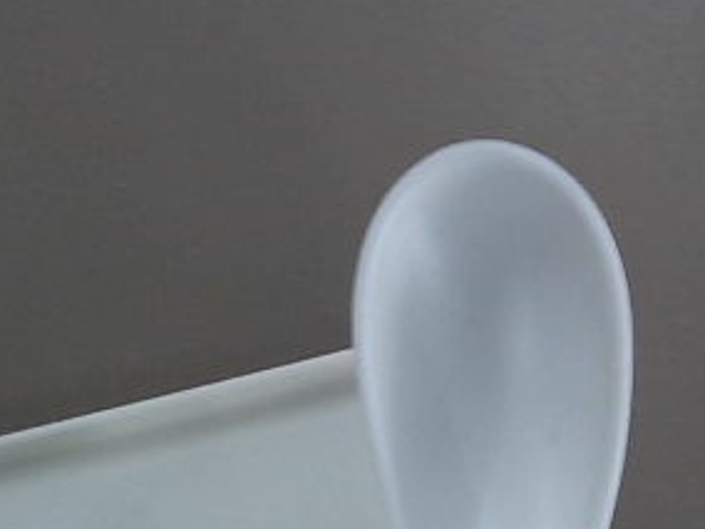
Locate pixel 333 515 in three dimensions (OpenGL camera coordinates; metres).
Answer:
(-0.005, -0.067, -0.302)

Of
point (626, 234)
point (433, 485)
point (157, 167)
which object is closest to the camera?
point (433, 485)

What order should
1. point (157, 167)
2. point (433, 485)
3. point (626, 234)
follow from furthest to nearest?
point (157, 167) → point (626, 234) → point (433, 485)

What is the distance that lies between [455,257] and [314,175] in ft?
0.262

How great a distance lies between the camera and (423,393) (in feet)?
0.784

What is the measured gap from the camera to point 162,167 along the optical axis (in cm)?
32.9

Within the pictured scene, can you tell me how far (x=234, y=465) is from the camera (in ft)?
1.010

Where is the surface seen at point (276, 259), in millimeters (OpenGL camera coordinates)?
(-21, 1, -319)

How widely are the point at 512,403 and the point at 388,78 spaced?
0.395 ft

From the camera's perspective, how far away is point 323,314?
0.314 m

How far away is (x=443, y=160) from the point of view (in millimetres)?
276

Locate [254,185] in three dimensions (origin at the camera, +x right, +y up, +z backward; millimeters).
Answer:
(-27, 22, -324)

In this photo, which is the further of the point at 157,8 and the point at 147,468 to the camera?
the point at 157,8

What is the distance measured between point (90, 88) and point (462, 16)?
10.8 centimetres

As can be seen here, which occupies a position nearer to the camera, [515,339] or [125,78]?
[515,339]

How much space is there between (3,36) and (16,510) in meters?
0.137

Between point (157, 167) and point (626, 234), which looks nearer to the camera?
point (626, 234)

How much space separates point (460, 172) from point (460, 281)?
0.031 meters

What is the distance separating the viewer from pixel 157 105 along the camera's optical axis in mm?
333

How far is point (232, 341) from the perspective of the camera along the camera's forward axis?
0.316 m

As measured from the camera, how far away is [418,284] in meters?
0.249

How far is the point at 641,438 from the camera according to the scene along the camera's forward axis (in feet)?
0.968

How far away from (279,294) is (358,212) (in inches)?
1.24
